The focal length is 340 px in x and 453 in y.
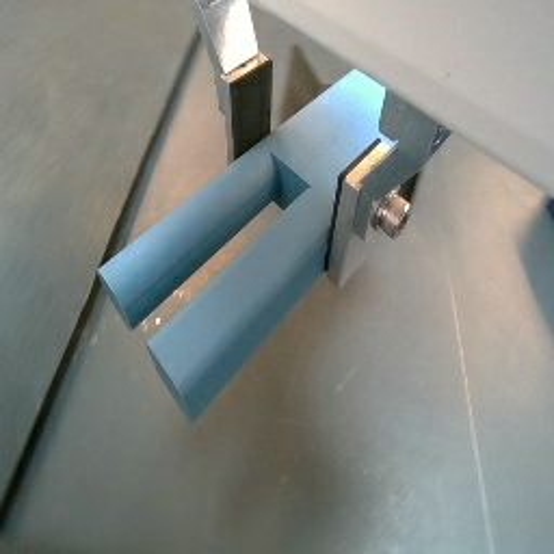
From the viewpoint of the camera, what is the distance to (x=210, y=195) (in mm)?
143

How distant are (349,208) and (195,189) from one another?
200 millimetres

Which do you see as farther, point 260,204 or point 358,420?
point 358,420

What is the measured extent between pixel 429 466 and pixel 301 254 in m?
0.128

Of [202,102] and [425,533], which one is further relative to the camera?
[202,102]

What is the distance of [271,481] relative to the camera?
0.186 m

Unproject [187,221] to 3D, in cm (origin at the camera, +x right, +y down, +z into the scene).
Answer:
(-3.3, -1.7, 13.6)

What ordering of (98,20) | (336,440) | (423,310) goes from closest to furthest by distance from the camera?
(336,440) → (423,310) → (98,20)

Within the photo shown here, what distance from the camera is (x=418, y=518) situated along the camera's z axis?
176 mm

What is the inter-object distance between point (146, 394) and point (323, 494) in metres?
0.114

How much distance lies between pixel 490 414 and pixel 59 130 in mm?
324

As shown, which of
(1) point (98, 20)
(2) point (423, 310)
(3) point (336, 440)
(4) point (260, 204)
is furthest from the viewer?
(1) point (98, 20)

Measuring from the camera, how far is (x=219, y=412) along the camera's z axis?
20.4cm

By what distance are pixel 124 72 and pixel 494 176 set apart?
33.4 centimetres

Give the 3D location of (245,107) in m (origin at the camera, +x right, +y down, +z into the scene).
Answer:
(-0.011, -0.058, 0.150)

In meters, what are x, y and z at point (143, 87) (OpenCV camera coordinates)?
(-0.119, -0.135, 0.317)

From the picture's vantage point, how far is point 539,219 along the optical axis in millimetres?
264

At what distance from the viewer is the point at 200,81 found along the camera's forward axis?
36.5cm

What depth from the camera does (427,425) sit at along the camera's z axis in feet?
0.645

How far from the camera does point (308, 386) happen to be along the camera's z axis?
0.687ft

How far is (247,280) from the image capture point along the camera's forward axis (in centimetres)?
12.2

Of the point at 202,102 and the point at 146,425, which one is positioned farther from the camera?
the point at 202,102

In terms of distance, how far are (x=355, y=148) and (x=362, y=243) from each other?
43 millimetres
